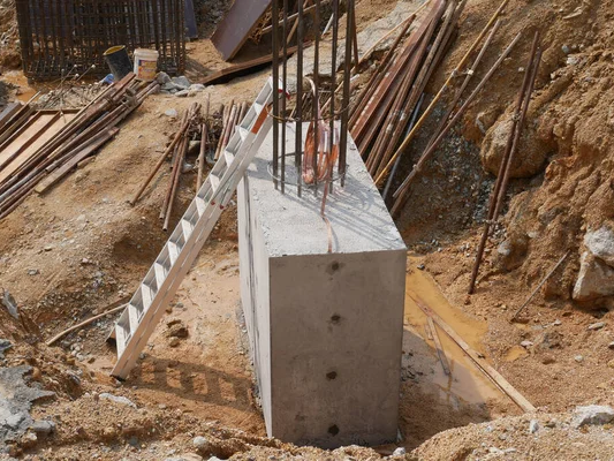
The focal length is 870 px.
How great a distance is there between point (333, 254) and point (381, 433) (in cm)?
203

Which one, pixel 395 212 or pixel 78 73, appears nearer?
pixel 395 212

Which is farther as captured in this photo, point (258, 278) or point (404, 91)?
point (404, 91)

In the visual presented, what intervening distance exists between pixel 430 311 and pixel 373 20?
6312 mm

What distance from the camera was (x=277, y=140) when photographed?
342 inches

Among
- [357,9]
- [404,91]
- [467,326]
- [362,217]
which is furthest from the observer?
[357,9]

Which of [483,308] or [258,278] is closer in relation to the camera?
[258,278]

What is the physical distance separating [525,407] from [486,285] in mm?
2358

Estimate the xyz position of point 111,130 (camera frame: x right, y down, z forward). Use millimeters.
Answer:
(-2987, -1520, 13304)

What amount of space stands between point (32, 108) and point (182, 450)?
31.5 feet

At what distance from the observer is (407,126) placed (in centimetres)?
1234

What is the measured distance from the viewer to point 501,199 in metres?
11.0

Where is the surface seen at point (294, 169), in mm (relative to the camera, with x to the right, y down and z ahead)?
(-130, -623, 8963)

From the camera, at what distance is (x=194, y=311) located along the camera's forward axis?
1076cm

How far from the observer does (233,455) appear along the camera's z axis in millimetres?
6069

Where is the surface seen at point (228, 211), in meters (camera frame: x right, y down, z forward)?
(-1.11, -0.27, 12.39)

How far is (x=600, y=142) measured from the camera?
10339 millimetres

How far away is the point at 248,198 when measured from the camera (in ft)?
29.7

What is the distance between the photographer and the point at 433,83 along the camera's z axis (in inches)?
489

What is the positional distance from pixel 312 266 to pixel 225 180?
1.95 meters

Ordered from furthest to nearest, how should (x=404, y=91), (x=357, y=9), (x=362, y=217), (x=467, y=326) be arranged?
(x=357, y=9)
(x=404, y=91)
(x=467, y=326)
(x=362, y=217)

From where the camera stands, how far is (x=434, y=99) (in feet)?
39.2

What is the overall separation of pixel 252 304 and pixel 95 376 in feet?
5.94
